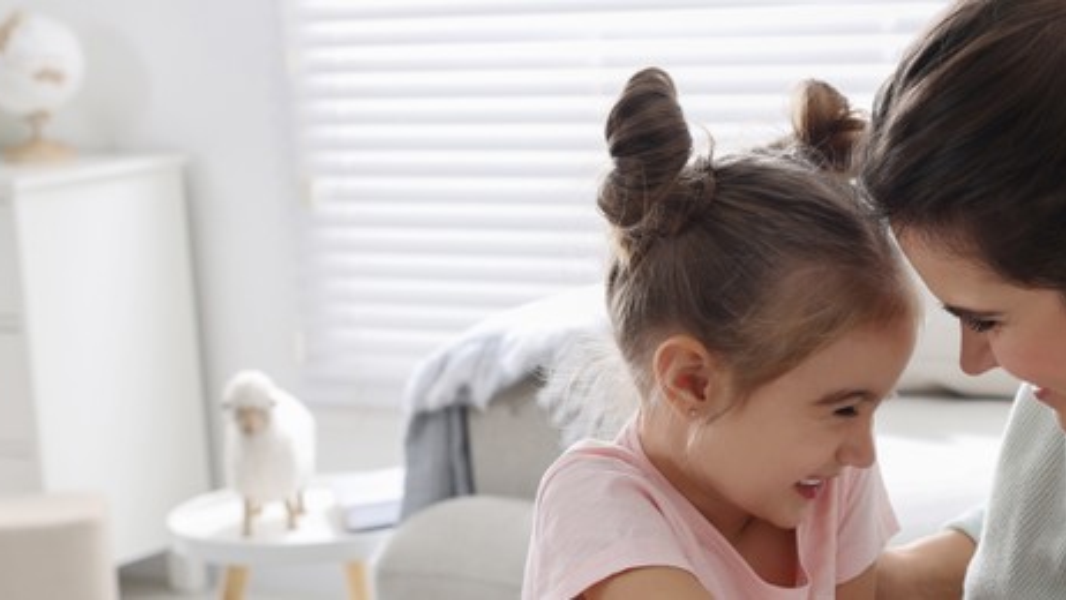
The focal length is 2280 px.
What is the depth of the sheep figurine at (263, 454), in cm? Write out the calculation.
Endpoints: (240, 371), (250, 536)
Real size ~ 22.4 cm
Size in the image = sqrt((250 - 240)**2 + (536 - 371)**2) = 165 px
Distance = focal length * real size / size in the image = 2280 * 22.4 / 165 = 309.5 cm
